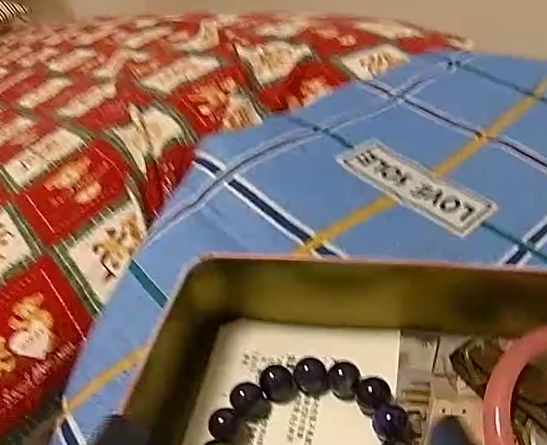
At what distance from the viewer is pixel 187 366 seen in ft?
0.650

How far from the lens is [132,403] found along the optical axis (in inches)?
6.09

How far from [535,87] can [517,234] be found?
0.584ft

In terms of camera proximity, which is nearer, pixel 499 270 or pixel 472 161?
pixel 499 270

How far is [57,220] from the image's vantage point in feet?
1.173

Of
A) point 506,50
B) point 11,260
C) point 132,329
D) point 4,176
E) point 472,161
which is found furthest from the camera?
point 506,50

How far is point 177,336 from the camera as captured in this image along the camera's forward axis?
189mm

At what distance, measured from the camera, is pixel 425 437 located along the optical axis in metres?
0.171

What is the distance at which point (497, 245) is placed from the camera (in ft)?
0.809

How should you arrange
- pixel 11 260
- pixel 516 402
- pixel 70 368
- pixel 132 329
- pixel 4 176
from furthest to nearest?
pixel 4 176 > pixel 11 260 > pixel 70 368 > pixel 132 329 > pixel 516 402

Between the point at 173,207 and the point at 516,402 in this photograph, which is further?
the point at 173,207

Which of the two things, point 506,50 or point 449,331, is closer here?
point 449,331

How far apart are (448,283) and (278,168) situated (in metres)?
0.150

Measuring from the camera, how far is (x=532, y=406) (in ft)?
0.516

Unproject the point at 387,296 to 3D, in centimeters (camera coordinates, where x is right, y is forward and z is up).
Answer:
(4.6, 19.8, -2.9)

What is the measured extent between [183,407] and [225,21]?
2.217 feet

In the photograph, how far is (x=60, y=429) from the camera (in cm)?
20.5

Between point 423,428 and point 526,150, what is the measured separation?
215 millimetres

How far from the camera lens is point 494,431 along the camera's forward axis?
5.85 inches

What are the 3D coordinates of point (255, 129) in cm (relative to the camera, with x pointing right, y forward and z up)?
(-1.3, 34.7, 6.5)

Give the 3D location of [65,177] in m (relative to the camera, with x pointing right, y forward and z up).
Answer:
(-0.174, 0.398, 0.042)

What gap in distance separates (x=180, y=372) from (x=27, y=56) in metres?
1.041

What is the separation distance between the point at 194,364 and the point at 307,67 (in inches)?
13.68
